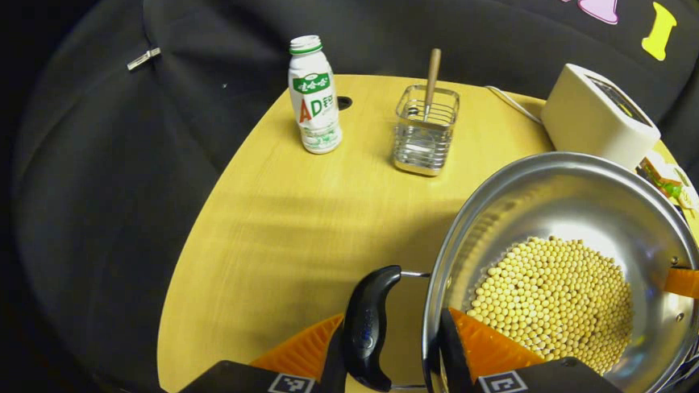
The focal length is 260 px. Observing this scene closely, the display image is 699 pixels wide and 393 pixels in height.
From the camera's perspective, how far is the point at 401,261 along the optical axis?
0.276 metres

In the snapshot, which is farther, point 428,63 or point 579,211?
point 428,63

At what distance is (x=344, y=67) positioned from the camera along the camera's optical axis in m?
0.590

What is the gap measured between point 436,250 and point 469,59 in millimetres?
557

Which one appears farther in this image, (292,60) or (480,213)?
(292,60)

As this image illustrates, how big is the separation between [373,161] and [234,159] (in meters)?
0.234

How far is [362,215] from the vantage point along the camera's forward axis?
1.052 ft

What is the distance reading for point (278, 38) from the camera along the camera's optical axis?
0.516 metres

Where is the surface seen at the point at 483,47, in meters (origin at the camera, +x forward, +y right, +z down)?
(0.475, 0.310, -0.429)

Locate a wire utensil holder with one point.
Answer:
(426, 134)

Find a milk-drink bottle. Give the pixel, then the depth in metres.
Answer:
(314, 97), 0.313 metres

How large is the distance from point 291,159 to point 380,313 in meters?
0.333

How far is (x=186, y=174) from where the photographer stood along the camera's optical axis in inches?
26.03

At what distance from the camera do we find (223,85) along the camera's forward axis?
25.07 inches

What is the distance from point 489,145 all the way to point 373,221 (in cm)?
25.7

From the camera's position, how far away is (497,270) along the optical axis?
17.0 cm

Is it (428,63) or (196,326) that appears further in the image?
(428,63)

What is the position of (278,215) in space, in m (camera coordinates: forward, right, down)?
(0.328, -0.093, 0.027)

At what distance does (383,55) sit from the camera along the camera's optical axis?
0.552m
